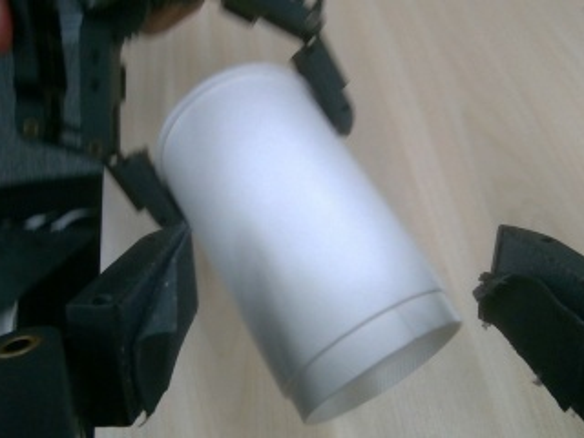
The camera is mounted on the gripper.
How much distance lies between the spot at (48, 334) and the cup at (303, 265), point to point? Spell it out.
Sixty-eight millimetres.

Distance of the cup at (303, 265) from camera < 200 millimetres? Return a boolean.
True

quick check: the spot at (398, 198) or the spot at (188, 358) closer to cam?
The spot at (188, 358).

